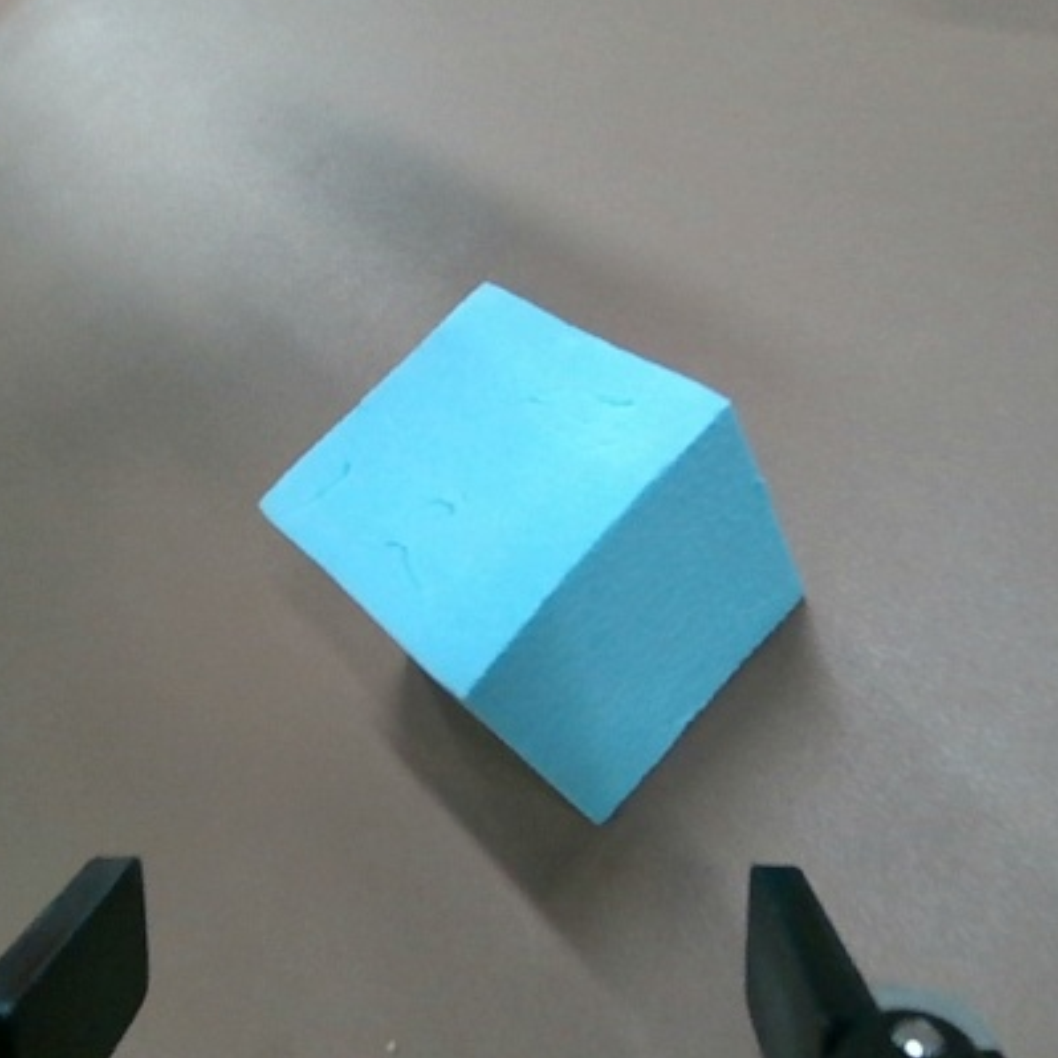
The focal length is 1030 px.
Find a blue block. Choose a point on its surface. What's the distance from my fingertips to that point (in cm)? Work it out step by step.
Where the fingertips would meet: at (456, 886), depth ≈ 16.4 cm
Blue block: at (544, 507), depth ≈ 15.6 cm
Forward = object depth − fingertip depth = 15.6 − 16.4 = -0.8 cm
Right of the fingertips ≈ 1.4 cm
Down from the fingertips ≈ -6.1 cm
Total distance = √(forward² + right² + down²) = √((-0.8)² + 1.4² + (-6.1)²) = 6.3 cm
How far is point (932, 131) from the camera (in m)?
0.25
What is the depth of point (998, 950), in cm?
15.1
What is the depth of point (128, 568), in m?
0.28
